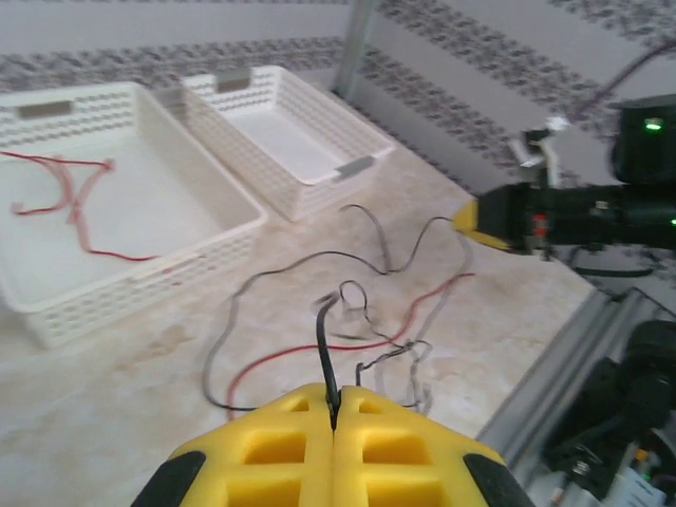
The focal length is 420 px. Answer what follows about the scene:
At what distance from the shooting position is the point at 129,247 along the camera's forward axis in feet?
1.619

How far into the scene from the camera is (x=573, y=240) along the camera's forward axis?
38.5cm

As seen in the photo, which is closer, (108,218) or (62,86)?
(108,218)

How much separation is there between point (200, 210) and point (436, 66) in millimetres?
555

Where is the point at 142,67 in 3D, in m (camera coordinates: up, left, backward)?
(0.302, 0.300, -0.655)

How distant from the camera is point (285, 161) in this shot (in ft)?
2.292

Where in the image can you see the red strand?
(280, 353)

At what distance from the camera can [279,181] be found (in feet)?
1.866

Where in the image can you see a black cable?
[325, 360]

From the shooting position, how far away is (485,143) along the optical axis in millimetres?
799

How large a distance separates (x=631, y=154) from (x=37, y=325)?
0.520 m

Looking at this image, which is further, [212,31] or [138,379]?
[212,31]

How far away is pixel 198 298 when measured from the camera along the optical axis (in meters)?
0.473

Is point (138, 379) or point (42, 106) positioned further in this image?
point (42, 106)

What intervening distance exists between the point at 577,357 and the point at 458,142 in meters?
0.467

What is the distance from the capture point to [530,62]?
2.264ft

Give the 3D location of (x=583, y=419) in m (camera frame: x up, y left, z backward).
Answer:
(-0.185, -0.287, -0.467)

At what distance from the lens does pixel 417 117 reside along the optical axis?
88.5cm

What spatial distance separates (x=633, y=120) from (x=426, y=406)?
32.8cm
